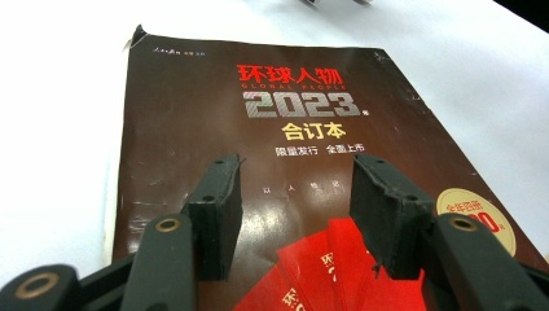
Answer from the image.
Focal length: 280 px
depth reading for the surface at (156, 175) (centimetres): 13.1
estimated depth of the surface at (425, 91) (centimetres): 23.1
estimated depth of the surface at (294, 198) (centimetres): 14.1
sensor-to-surface at (144, 175) distance (centimetres): 13.0
the surface at (58, 249) distance from lens (centimetres): 10.7
